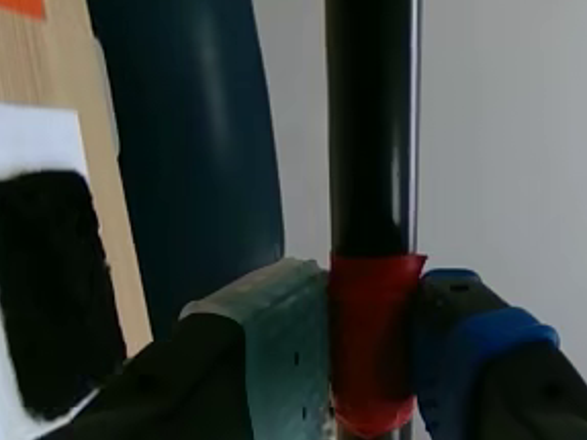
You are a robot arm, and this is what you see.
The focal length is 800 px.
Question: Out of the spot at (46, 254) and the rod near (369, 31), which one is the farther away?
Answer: The spot at (46, 254).

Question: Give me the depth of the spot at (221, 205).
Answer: Approximately 29.2in.

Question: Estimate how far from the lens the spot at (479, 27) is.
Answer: Approximately 53.4in.

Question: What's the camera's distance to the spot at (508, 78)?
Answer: Approximately 56.1in.

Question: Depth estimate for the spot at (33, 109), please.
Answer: Approximately 14.5in.

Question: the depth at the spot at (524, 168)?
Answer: Approximately 61.6in.

